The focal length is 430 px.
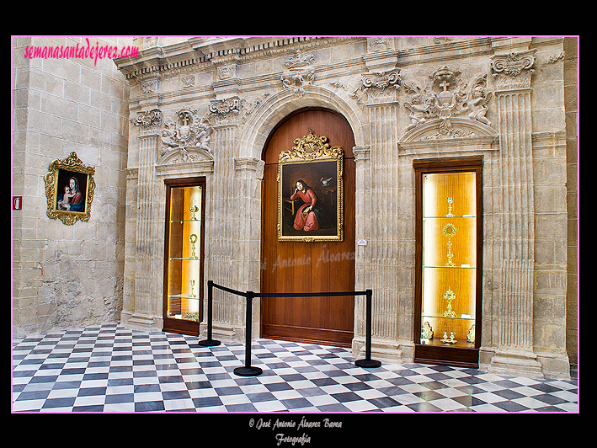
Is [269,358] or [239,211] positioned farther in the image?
[239,211]

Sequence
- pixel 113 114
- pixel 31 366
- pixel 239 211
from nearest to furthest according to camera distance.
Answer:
pixel 31 366 → pixel 239 211 → pixel 113 114

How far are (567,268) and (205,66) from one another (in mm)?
6230

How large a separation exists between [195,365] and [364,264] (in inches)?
102

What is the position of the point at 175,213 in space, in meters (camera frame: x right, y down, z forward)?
(-2.19, -0.19, 7.65)

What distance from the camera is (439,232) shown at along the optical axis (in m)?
5.80

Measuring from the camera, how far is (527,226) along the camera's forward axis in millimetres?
5178

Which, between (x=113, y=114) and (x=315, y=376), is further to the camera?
(x=113, y=114)

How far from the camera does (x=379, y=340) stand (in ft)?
18.8

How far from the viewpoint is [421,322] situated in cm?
574

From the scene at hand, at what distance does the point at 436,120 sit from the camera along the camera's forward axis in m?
5.62

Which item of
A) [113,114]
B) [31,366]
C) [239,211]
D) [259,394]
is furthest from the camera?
[113,114]

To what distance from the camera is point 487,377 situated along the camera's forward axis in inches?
196

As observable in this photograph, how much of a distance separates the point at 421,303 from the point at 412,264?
0.54 meters

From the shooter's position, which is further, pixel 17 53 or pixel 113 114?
pixel 113 114

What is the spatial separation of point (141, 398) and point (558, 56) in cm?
600

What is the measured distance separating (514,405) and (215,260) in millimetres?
4598

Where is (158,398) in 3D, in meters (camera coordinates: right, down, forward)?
(-1.35, 1.68, 4.12)

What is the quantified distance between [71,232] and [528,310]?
717 centimetres

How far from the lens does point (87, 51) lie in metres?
7.75

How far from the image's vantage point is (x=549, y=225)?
16.9 feet

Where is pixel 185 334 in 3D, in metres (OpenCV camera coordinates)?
(-1.89, 1.86, 7.19)

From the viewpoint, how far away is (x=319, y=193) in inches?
259
